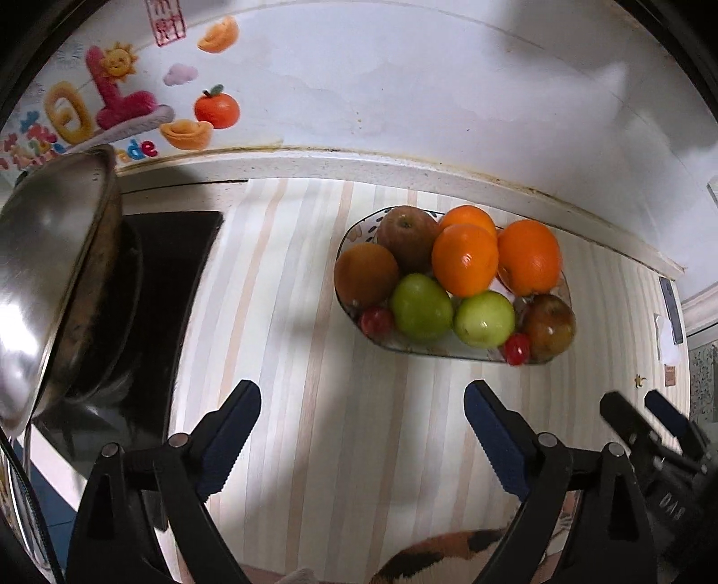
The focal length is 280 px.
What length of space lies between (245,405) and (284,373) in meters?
0.158

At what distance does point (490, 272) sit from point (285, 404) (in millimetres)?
217

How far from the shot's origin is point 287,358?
0.255m

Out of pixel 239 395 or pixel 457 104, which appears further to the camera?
pixel 457 104

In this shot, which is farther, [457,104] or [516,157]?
[516,157]

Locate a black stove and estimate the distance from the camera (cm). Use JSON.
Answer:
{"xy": [175, 278], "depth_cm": 27.0}

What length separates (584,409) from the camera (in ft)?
0.807

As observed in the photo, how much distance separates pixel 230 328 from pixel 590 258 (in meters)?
0.514

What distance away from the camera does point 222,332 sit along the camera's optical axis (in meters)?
0.259

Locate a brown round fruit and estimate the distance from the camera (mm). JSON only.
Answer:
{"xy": [366, 274], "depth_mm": 217}

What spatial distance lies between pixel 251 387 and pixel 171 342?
0.216 meters

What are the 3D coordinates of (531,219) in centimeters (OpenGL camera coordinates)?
(25.1, 12.6, -33.5)

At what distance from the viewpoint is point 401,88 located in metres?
0.205

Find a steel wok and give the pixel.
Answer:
(50,278)

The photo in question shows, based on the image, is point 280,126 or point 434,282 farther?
point 280,126

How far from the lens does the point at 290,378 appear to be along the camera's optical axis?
9.78 inches

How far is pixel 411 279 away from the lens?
0.739 feet

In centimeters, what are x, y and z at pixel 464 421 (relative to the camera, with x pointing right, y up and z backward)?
(10.3, -11.5, -24.2)

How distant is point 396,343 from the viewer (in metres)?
0.238

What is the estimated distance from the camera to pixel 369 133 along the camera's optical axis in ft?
0.876

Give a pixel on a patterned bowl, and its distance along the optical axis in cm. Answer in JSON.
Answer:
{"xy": [430, 350], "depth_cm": 23.8}
